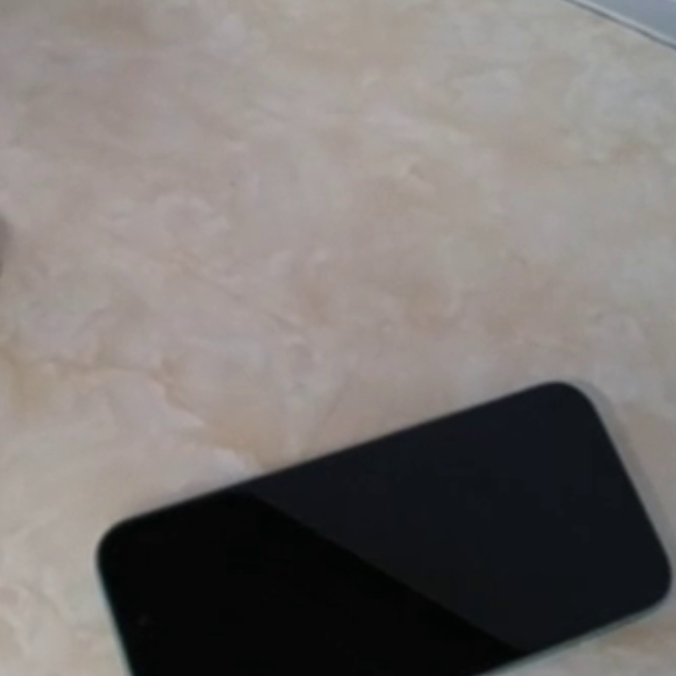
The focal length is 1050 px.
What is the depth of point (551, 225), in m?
0.33
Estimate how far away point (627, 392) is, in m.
0.30
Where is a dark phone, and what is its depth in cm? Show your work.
Position in the image: (301, 602)
Edge pixels: (126, 660), (635, 495)
Size in the image = sqrt((635 - 126)^2 + (660 - 495)^2) = 535 px
True size ≈ 14.5 cm
Depth = focal length * true size / size in the image = 1050 * 14.5 / 535 = 28.5 cm
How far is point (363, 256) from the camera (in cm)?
32.2
